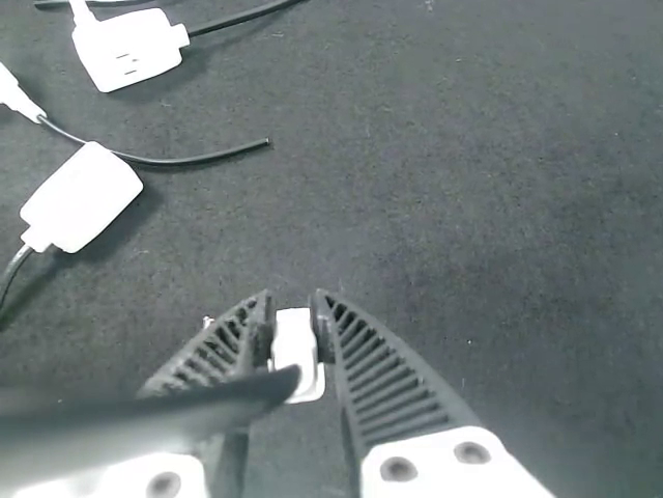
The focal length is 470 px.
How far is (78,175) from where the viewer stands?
0.722 ft

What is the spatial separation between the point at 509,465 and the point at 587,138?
0.202 metres

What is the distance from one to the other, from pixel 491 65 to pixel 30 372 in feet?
0.880

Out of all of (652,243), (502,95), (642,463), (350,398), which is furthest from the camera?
(502,95)

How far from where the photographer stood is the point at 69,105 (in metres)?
0.261

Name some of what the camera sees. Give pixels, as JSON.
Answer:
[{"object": "black cable", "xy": [135, 415]}]

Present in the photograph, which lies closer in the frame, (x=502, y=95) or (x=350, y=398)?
(x=350, y=398)

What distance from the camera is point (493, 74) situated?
9.80 inches

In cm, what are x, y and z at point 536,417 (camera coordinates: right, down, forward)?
(8.3, 6.9, 18.6)

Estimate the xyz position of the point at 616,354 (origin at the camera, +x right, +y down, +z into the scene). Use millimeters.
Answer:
(119, 45, 193)

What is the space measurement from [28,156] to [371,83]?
0.186 meters

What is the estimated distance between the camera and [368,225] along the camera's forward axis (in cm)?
22.2

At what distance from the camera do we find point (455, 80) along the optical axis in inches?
9.82

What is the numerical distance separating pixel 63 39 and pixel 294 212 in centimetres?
18.4

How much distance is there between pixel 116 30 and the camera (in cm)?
24.3

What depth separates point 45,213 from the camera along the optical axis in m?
0.214

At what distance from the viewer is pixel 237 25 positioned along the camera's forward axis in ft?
0.902

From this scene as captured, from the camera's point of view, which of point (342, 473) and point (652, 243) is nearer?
point (342, 473)
